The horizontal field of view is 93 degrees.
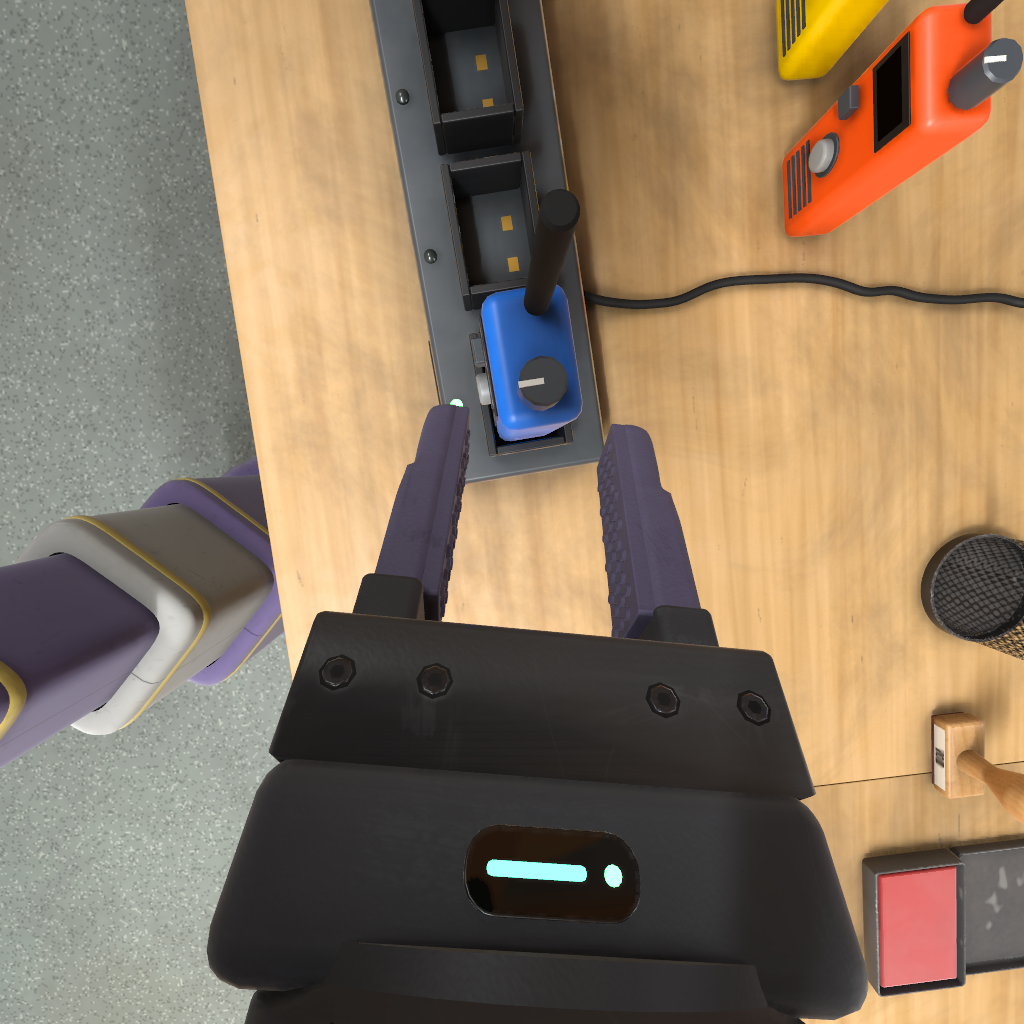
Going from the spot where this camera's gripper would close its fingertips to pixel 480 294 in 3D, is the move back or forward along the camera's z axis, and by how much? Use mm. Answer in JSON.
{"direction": "forward", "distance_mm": 141}

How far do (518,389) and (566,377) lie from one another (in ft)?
0.06

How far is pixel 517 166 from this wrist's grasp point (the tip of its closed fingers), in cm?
22.0

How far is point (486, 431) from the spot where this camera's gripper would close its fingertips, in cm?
15.1

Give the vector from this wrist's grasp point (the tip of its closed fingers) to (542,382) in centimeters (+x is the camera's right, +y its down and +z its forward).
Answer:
(0.4, -2.6, 4.2)

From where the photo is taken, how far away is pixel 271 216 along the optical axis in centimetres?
32.4

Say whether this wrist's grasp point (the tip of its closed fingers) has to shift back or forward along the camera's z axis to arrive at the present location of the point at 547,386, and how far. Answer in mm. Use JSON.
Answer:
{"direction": "forward", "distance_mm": 43}

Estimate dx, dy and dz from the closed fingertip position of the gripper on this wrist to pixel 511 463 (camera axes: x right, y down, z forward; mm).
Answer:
(-7, -11, 178)

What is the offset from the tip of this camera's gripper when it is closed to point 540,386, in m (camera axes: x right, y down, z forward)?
(0.004, -0.025, 0.043)

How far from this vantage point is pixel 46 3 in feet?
3.60

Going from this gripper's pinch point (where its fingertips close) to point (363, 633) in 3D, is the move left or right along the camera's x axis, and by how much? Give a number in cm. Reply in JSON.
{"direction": "left", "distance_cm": 2.8}

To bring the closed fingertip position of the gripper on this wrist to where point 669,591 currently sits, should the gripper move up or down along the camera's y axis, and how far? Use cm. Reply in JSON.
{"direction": "down", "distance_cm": 3.4}

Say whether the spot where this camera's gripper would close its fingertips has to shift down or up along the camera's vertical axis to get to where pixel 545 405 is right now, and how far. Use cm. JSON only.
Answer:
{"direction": "up", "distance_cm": 1.9}

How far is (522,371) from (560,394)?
0.052 feet

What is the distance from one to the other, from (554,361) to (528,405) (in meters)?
0.02

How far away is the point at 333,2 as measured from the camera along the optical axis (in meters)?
0.31

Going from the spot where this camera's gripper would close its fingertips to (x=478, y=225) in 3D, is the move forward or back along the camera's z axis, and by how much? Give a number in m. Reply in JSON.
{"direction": "forward", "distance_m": 0.162}

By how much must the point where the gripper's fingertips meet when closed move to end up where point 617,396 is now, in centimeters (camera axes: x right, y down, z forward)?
(6.9, -6.3, 21.5)

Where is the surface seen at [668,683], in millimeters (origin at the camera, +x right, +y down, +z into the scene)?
(22, 24, 68)

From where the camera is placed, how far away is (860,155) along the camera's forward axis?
26.1cm
